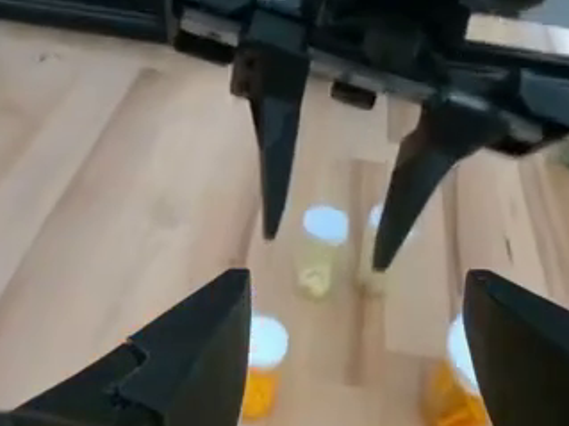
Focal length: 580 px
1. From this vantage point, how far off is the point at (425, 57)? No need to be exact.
Approx. 0.24 meters
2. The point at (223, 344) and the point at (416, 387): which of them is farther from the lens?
The point at (416, 387)
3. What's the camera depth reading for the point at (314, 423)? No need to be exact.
Approx. 0.31 meters
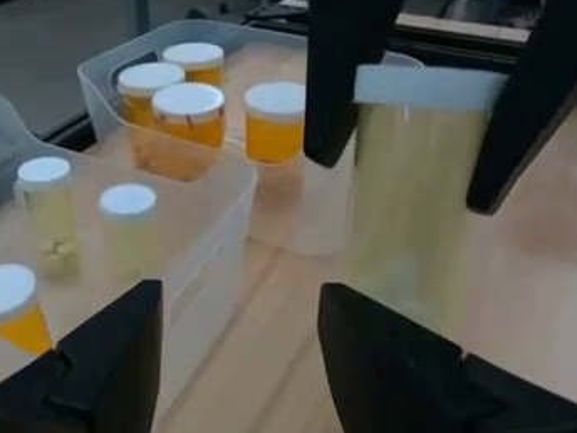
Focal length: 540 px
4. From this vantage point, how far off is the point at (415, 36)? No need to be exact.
Approx. 0.62 meters
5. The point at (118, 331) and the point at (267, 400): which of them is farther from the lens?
The point at (267, 400)
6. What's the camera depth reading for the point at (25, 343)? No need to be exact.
Approx. 0.20 meters
